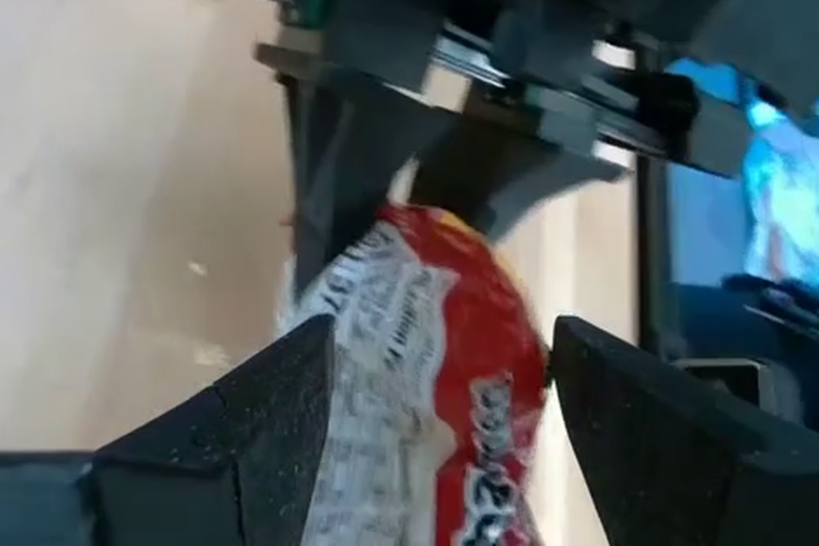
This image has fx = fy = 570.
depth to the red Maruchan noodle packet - 11.6 cm
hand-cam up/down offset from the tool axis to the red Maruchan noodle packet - down by 0.7 cm
